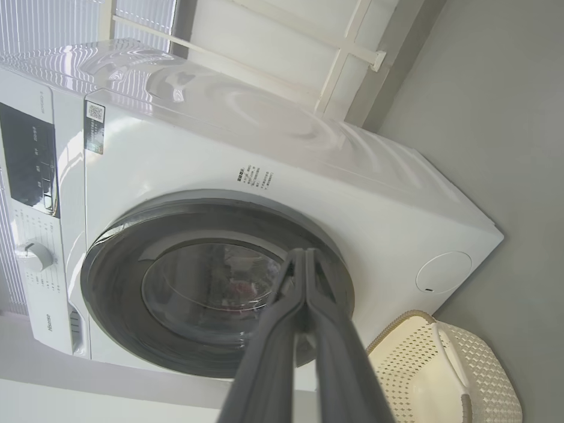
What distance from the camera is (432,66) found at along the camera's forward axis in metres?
0.859

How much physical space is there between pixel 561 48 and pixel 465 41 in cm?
33.0

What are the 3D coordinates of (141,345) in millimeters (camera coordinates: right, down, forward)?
(-270, 257, 572)

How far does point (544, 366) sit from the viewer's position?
36.6 centimetres

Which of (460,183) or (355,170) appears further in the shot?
(460,183)

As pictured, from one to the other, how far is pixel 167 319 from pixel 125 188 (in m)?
0.295

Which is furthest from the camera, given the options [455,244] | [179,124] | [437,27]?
[437,27]

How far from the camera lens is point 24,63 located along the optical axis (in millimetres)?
379

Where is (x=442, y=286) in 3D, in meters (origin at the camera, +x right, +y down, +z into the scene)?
(0.287, 0.135, 0.510)

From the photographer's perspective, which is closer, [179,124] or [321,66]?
[179,124]

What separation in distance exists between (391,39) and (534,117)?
0.681m

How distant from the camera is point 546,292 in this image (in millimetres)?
390

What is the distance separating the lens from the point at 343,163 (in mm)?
468

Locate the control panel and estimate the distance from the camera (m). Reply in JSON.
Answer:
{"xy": [26, 155], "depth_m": 0.410}

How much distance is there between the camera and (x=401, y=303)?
535 millimetres

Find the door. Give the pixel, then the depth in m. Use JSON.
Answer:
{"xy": [111, 294], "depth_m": 0.498}

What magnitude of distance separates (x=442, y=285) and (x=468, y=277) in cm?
6.7

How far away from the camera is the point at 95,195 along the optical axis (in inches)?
16.90

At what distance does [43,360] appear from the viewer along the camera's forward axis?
4.561ft
